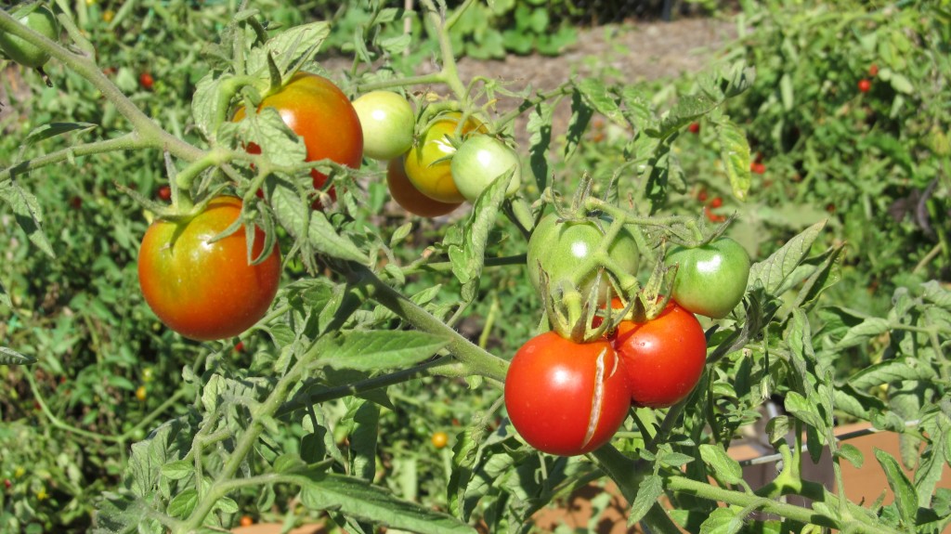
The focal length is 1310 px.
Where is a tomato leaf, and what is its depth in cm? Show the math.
Position in the image: (372, 504)
Opposite edges: (294, 480), (474, 531)
Size in the image = sqrt((474 - 294)^2 + (531 - 480)^2) = 187 px
Actual size: about 4.8 cm
Distance = focal length * actual size / size in the image = 1310 * 4.8 / 187 = 33.6 cm
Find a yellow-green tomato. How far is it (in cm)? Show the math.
Position in the image: (437, 159)
Opposite edges: (427, 196), (449, 113)
Size in the image = sqrt((449 - 427)^2 + (196 - 113)^2) = 86 px
Actual size: about 2.9 cm
Distance = focal length * actual size / size in the image = 1310 * 2.9 / 86 = 44.2 cm
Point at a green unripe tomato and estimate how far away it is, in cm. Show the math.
Position in the image: (577, 253)
Opposite edges: (527, 251), (639, 257)
Size in the image = sqrt((639 - 527)^2 + (257 - 251)^2) = 112 px
Actual size: about 3.3 cm
Distance = focal length * actual size / size in the image = 1310 * 3.3 / 112 = 38.6 cm
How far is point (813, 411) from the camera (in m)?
0.403
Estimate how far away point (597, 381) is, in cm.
35.7
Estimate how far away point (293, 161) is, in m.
0.330
